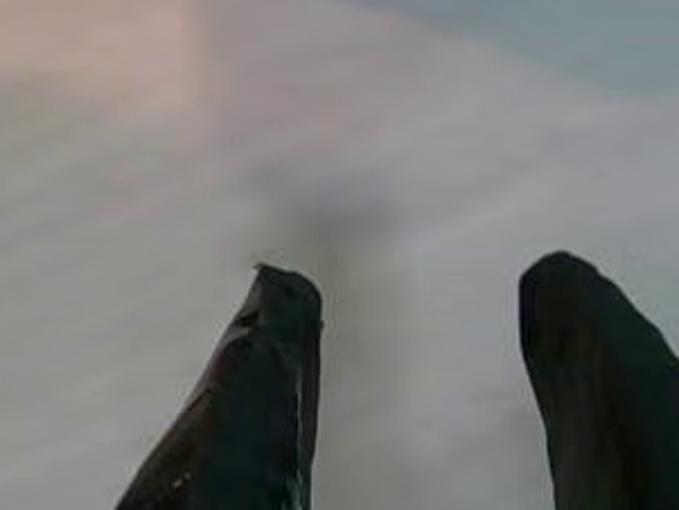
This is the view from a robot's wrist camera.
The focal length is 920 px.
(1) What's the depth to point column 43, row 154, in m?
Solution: approx. 0.804 m
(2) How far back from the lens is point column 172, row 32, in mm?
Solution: approx. 811 mm
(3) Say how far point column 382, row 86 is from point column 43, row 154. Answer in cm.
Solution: approx. 30.0 cm
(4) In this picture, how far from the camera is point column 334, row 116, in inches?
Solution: approx. 30.8 in
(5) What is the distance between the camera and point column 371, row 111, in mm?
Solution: approx. 779 mm
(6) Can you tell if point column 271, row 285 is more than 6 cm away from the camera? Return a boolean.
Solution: true
